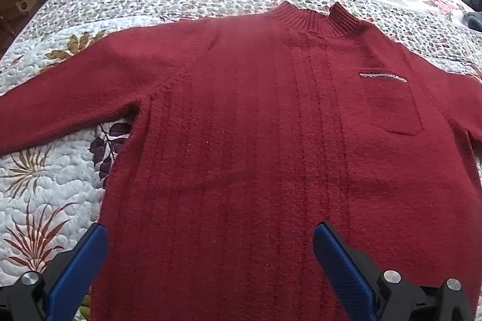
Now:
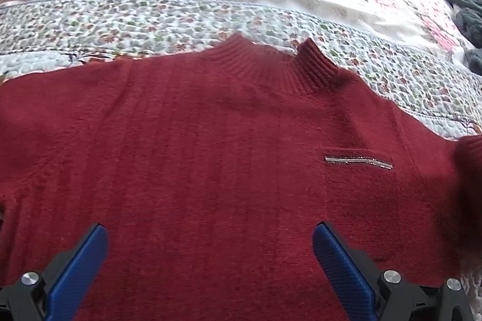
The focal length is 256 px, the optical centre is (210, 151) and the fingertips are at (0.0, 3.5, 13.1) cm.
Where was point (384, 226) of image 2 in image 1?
[408, 115]
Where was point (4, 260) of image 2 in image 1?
[136, 150]
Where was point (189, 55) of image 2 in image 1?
[257, 15]
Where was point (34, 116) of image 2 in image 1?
[149, 51]
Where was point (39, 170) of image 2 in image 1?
[163, 82]
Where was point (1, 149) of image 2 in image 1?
[122, 72]
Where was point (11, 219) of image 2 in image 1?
[144, 116]
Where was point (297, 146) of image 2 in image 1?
[340, 66]
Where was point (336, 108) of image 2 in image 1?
[361, 44]
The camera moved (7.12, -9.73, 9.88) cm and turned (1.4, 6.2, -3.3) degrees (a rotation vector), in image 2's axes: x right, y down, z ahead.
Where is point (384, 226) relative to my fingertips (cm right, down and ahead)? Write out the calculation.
Same point in image 1: (408, 115)
Lens distortion: too large to triangulate
Depth ≈ 19.2 cm
Right of the camera ≈ 16.4 cm
Down from the camera ≈ 7.1 cm
Offset = (right, down, depth) - fingertips = (16.4, 7.1, 19.2) - (0.0, 3.5, 13.1) = (16.4, 3.6, 6.1) cm
Between the fingers? no
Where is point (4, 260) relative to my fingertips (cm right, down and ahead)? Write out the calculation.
Same point in image 1: (136, 150)
Lens distortion: too large to triangulate
Depth ≈ 14.6 cm
Right of the camera ≈ -17.0 cm
Down from the camera ≈ 9.1 cm
Offset = (right, down, depth) - fingertips = (-17.0, 9.1, 14.6) - (0.0, 3.5, 13.1) = (-17.0, 5.6, 1.5) cm
Between the fingers? no
